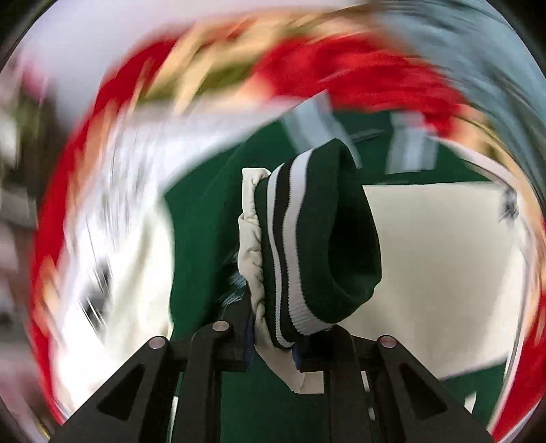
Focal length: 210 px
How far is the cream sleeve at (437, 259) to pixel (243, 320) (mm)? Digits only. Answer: 196
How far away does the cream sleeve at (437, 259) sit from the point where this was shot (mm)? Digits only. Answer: 161
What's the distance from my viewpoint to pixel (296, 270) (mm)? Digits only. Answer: 60
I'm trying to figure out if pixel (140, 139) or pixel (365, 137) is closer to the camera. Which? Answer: pixel (365, 137)
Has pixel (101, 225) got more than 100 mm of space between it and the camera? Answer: Yes.
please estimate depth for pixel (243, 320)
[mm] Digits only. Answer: 78
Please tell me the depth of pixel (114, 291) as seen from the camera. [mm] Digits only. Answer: 193
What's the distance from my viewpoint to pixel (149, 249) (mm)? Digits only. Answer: 204
